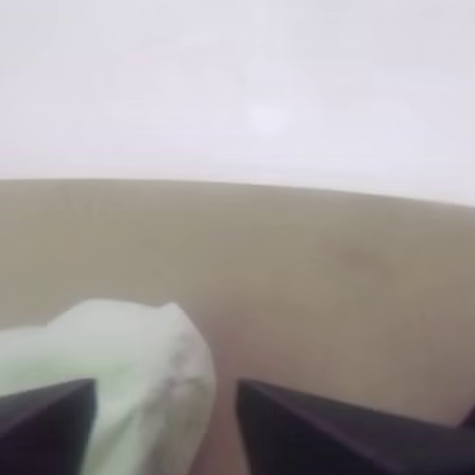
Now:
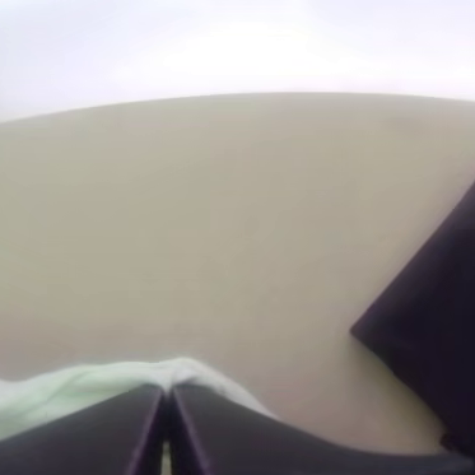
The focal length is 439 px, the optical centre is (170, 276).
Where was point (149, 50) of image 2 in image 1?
[7, 88]
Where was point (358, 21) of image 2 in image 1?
[309, 47]
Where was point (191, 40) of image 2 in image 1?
[58, 74]
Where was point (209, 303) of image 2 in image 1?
out of view
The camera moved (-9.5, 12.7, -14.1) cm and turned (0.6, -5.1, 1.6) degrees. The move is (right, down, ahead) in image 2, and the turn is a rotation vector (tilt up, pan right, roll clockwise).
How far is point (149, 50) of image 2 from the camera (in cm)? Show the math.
Match in image 1: (7, 88)
Lens distortion: too large to triangulate
Depth ≈ 51.2 cm
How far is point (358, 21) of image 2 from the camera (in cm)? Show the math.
Match in image 1: (309, 47)
Lens distortion: too large to triangulate
Depth ≈ 39.0 cm
